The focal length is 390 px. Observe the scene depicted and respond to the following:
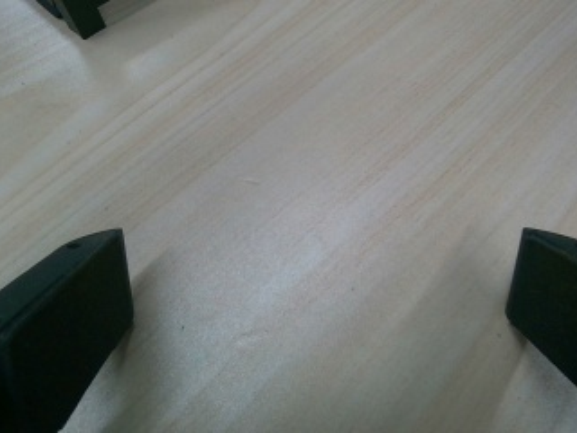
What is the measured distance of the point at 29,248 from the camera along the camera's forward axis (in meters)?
0.15

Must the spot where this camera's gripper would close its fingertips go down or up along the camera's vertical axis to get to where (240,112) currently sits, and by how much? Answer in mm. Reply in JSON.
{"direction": "up", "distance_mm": 55}

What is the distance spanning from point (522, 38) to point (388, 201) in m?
0.12

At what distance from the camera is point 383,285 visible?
0.14 metres

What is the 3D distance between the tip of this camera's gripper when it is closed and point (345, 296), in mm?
31

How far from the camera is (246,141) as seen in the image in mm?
170

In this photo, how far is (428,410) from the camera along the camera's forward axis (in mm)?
116

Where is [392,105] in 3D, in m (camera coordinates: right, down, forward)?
(0.046, -0.050, 0.177)

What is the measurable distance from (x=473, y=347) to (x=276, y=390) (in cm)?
6.4

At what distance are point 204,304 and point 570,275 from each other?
0.10 metres

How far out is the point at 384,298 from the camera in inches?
5.27

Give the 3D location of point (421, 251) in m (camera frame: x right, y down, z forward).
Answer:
(0.048, 0.013, 0.142)

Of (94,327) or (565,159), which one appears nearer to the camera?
(94,327)

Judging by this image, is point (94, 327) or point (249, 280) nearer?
point (94, 327)

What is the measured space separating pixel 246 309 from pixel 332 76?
0.12 m

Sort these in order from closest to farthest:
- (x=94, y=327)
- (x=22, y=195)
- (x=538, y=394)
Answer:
(x=94, y=327)
(x=538, y=394)
(x=22, y=195)

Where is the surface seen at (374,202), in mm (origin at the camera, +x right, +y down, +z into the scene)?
(33, -5, 152)

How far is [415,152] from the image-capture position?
163 millimetres

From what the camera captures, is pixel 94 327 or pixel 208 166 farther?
pixel 208 166

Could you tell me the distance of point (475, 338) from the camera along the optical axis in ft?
0.42

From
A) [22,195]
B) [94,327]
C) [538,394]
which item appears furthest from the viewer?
[22,195]

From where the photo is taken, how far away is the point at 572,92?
0.579 feet

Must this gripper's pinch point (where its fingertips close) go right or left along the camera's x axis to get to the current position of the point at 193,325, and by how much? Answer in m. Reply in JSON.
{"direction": "left", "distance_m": 0.039}

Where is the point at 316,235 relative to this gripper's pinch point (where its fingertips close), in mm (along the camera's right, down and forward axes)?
(3, 0, 33)

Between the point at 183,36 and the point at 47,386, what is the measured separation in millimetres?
189

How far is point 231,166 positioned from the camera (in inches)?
6.45

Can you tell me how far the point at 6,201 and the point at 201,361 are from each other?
0.361 ft
